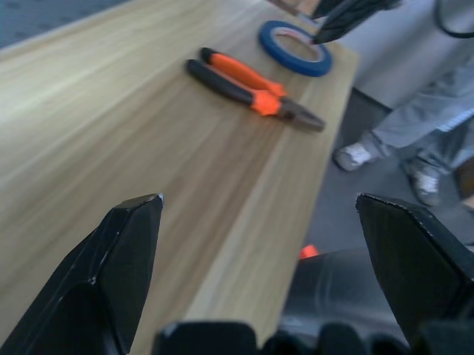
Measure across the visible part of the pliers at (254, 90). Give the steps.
Real size ≈ 15.3 cm
Edge pixels: (193, 59), (324, 125)
Size in the image = √((324 − 193)² + (125 − 59)²) = 147 px
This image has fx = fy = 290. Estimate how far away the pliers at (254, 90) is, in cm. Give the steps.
Depth = focal length × real size ÷ size in the image = 290 × 15.3 ÷ 147 = 30.2 cm
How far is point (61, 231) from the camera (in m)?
0.173
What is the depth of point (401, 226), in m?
0.078
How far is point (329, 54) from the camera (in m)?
0.440
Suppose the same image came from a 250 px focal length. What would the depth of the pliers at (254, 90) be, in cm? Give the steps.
Depth = focal length × real size ÷ size in the image = 250 × 15.3 ÷ 147 = 26.0 cm
